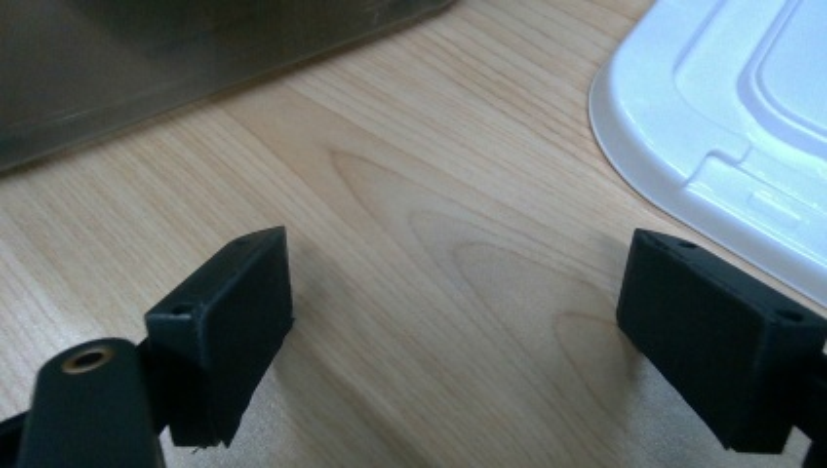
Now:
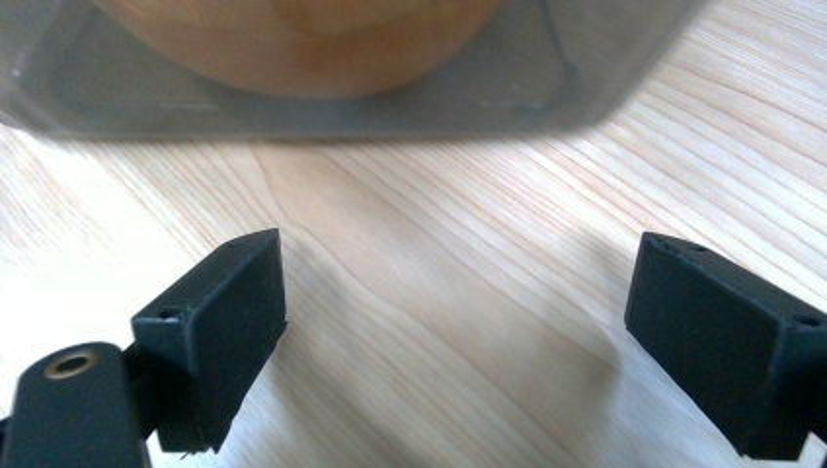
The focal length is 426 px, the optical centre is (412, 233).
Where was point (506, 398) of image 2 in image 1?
[246, 131]
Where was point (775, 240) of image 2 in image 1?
[500, 37]
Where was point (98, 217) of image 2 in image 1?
out of view
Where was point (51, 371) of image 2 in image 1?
on the gripper
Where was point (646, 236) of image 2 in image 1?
on the gripper
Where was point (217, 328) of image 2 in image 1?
on the gripper
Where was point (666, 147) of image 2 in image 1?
out of view
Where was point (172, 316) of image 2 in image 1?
on the gripper
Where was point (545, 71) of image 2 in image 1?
out of view
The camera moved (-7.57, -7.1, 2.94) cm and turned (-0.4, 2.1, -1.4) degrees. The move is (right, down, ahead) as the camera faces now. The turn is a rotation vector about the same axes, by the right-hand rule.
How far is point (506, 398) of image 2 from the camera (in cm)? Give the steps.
Match in image 1: (246, 131)
Lens distortion: small
With the camera's turn undone = (246, 131) rotated by (0.4, -2.1, 1.4) degrees = (230, 122)
Parallax in x = 230 - 506 = -276 px
Pixels from centre = 230 - 412 = -182 px
Depth = (focal length · move right - pixels from centre · move ahead) / parallax = (426 · (-7.57) - (-182) · 2.94) / (-276) = (-3224.82 - (-535.08)) / (-276) = -2689.74 / (-276) = 9.7 cm
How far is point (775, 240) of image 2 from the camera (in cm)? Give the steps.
Match in image 1: (500, 37)
Lens distortion: small
With the camera's turn undone = (500, 37) rotated by (0.4, -2.1, 1.4) degrees = (489, 37)
Parallax in x = 489 - 775 = -286 px
Pixels from centre = 489 - 412 = 77 px
Depth = (focal length · move right - pixels from centre · move ahead) / parallax = (426 · (-7.57) - 77 · 2.94) / (-286) = (-3224.82 - 226.38) / (-286) = -3451.2 / (-286) = 12.1 cm
